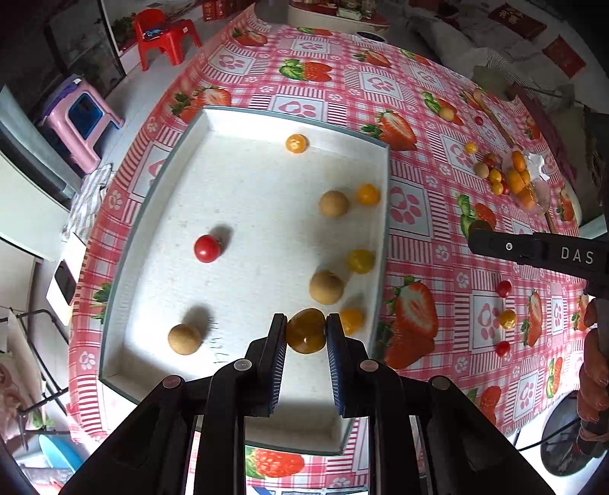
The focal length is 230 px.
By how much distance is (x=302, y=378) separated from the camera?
0.578 ft

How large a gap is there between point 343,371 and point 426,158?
0.295 m

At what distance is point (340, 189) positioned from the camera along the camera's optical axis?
0.227 meters

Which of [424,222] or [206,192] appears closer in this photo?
[206,192]

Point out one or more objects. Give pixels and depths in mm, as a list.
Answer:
- red tomato (206,248): 174 mm
- dark yellow cherry tomato (306,330): 106 mm
- white tray (244,126): 226 mm

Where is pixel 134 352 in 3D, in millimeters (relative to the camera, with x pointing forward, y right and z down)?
(158, -156, 83)

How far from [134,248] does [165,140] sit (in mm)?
134

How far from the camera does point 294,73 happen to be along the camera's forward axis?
0.935 ft

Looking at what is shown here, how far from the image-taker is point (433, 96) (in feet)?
1.054

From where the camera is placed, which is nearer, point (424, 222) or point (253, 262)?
point (253, 262)

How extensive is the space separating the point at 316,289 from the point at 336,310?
3.2cm

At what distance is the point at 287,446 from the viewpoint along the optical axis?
13.4cm

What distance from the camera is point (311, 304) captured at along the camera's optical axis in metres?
0.193

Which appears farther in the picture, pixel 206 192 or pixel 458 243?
pixel 458 243

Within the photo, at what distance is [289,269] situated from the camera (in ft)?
0.651

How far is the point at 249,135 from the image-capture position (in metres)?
0.234

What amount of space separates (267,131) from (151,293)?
204 millimetres

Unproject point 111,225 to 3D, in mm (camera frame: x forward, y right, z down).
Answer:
(161, -182, -32)
